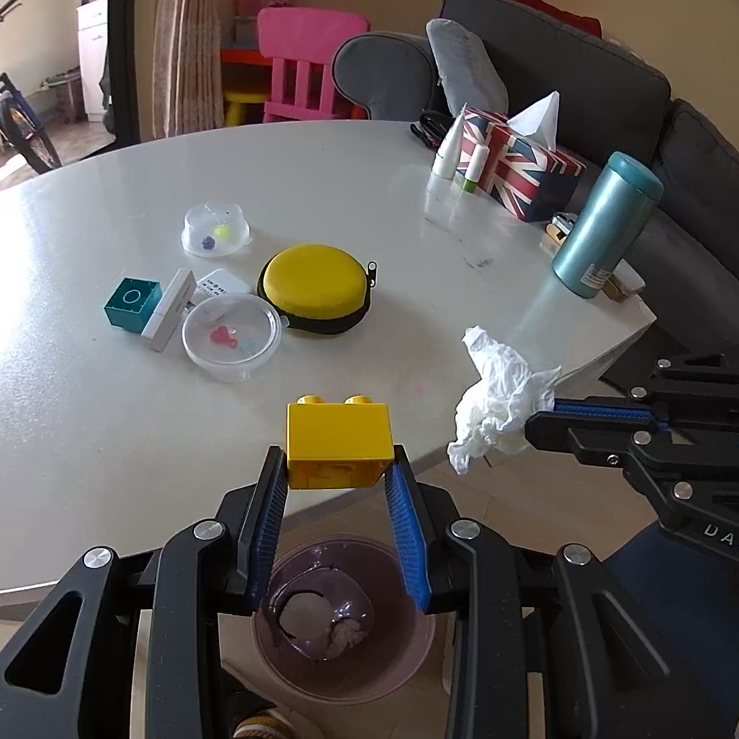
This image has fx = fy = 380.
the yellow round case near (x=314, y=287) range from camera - 24.4cm.
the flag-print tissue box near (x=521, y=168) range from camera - 38.2cm.
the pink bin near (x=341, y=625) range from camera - 48.6cm.
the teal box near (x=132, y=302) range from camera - 22.6cm.
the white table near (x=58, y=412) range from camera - 19.3cm.
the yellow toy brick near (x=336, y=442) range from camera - 11.0cm.
